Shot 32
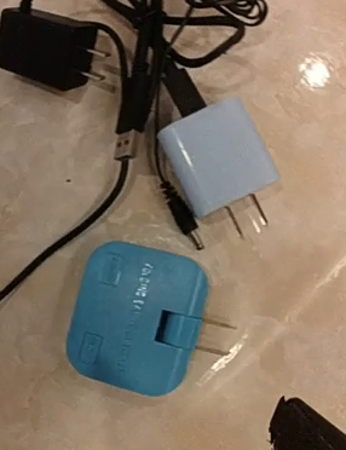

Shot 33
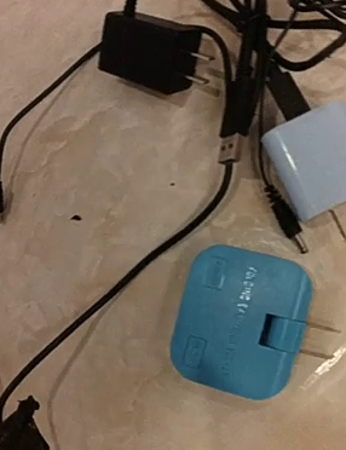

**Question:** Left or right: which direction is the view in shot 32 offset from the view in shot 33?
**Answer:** Right.

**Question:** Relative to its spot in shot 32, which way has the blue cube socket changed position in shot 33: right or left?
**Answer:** Right.

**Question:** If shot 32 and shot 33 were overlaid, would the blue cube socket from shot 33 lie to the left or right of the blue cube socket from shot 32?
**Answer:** Right.

